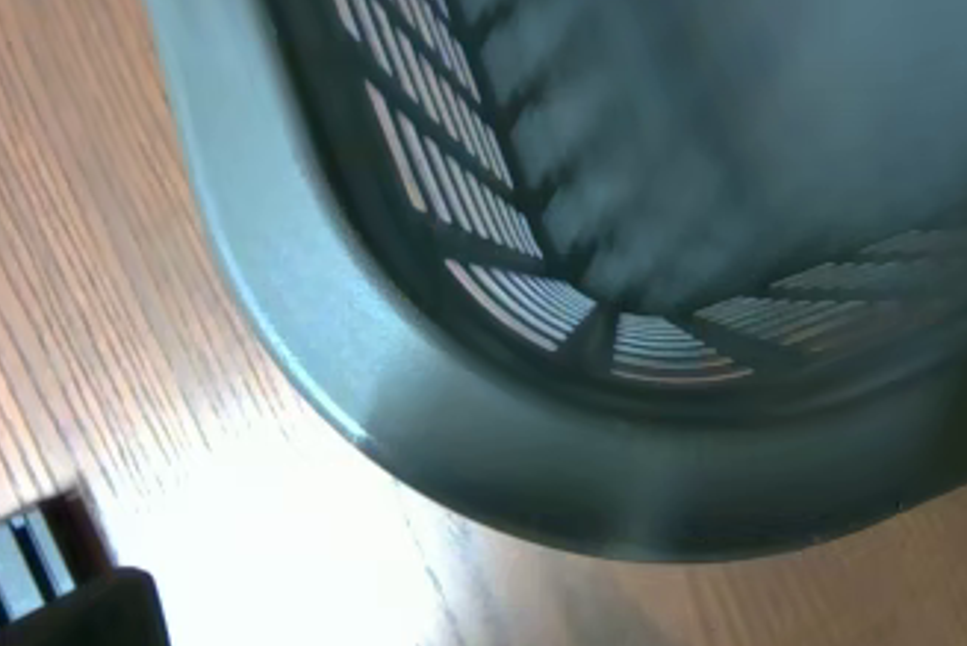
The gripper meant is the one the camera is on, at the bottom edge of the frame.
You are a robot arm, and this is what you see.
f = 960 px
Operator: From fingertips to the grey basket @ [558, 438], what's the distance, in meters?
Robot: I'd put it at 0.044 m.
